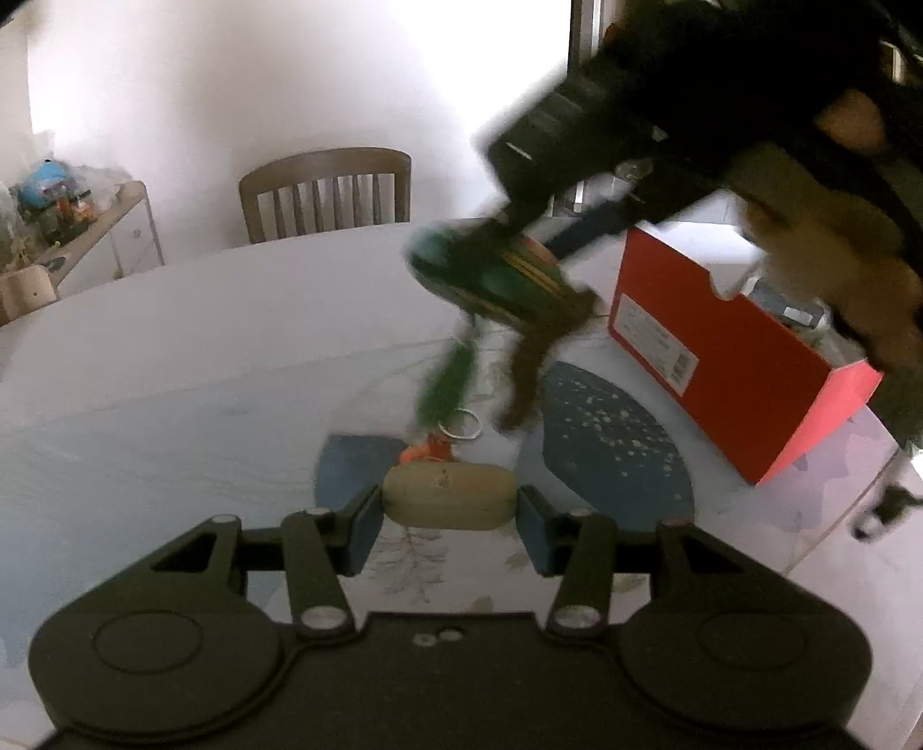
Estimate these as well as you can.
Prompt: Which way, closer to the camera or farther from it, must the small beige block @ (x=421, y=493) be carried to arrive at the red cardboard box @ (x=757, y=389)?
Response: farther

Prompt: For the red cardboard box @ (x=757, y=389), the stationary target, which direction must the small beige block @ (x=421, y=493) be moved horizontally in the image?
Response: right

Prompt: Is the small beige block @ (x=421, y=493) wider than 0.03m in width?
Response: No

